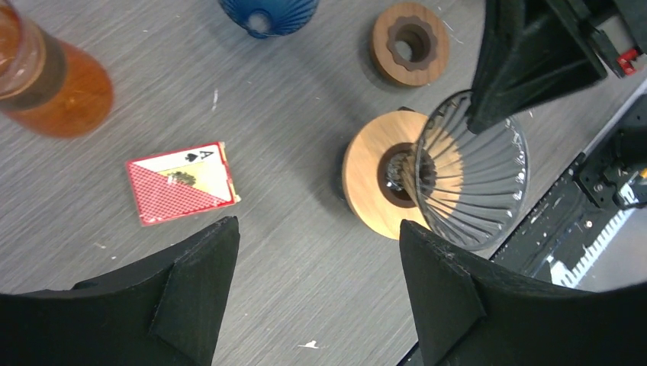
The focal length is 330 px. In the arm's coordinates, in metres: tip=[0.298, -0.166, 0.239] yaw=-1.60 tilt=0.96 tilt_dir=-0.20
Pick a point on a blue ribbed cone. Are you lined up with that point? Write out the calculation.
Blue ribbed cone: pixel (272, 18)
Where the gripper would land if lowered vertically: (273, 214)
Offset right in the picture ~ -0.005 m
Offset up in the picture ~ 0.216 m
Picture right, in the arm's axes = (cos(yaw), sin(yaw)) = (cos(-1.60), sin(-1.60)) = (-0.029, -1.000)
Picture up, in the arm's axes = (-sin(yaw), cos(yaw)) = (1.000, -0.029)
Move = offset right * picture right + offset up * picture up = -0.005 * (-0.029, -1.000) + 0.216 * (1.000, -0.029) = (0.216, -0.001) m
Goal = tip + move = (0.298, -0.166) + (0.216, -0.001) = (0.514, -0.167) m
Distance to move = sqrt(0.216**2 + (-0.001)**2) = 0.216 m
Lined up (within 0.02 m)? 0.216 >= 0.02, so no
